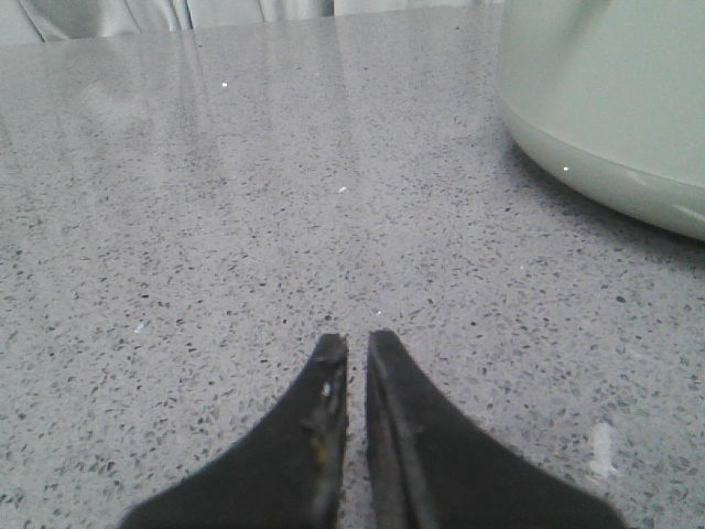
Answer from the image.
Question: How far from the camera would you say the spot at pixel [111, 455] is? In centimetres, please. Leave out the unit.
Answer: 15.6

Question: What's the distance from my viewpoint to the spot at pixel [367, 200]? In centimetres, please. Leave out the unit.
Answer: 26.4

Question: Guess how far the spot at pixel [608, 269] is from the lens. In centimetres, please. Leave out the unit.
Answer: 20.9

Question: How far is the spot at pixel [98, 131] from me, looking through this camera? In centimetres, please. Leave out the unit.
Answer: 36.1

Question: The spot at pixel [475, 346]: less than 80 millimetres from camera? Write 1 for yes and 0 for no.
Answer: 0

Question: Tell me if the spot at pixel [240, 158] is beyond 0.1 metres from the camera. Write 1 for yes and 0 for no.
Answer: 1

